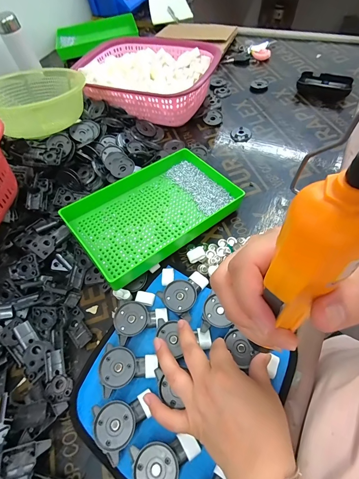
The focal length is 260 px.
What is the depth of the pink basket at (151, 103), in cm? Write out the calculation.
Endpoints: (72, 68), (209, 87)
Real size ≈ 31.5 cm
Size in pixels = √((209 − 72)² + (87 − 68)²) = 138 px
Depth = focal length × real size ÷ size in pixels = 260 × 31.5 ÷ 138 = 59.3 cm
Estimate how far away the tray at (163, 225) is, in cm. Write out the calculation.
Endpoints: (86, 253), (212, 167)
Real size ≈ 24.7 cm
Size in pixels = √((212 − 86)² + (253 − 167)²) = 153 px
Depth = focal length × real size ÷ size in pixels = 260 × 24.7 ÷ 153 = 42.0 cm
